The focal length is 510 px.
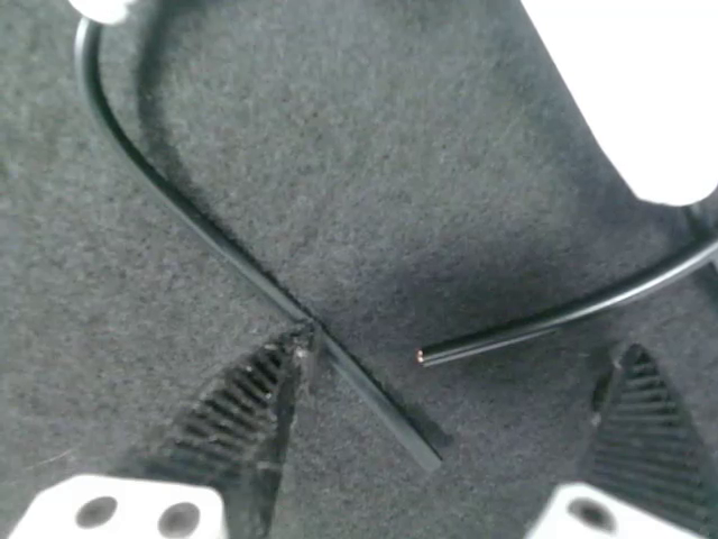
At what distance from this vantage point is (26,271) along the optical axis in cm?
11.1

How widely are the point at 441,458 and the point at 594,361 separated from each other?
0.05 m

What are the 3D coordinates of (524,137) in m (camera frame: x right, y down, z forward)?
(0.032, -0.023, 0.096)

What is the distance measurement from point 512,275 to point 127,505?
82 millimetres

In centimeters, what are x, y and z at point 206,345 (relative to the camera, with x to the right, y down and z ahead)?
(-3.4, 1.9, 11.9)

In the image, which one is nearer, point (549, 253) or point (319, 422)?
point (549, 253)

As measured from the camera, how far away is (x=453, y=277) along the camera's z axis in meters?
0.11

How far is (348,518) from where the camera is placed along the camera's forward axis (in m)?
0.14

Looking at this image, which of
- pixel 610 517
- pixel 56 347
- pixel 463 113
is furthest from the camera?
pixel 56 347

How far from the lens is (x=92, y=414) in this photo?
12.9 centimetres

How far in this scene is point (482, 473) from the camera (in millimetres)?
135

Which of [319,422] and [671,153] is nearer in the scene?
[671,153]

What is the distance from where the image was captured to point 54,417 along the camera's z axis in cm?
13.0

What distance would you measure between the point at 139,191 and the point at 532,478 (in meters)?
0.12

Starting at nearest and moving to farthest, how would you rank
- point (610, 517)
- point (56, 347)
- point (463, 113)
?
point (610, 517) < point (463, 113) < point (56, 347)

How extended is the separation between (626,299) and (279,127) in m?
0.08

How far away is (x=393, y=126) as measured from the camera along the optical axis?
0.10 metres

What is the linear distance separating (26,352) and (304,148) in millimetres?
84

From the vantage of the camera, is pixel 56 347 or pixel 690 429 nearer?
pixel 690 429

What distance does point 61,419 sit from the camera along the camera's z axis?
0.13 m

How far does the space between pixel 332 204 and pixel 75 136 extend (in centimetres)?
5.0

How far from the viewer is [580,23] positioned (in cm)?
6.1

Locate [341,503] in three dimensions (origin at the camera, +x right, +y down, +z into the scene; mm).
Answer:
(-3, 67, 142)
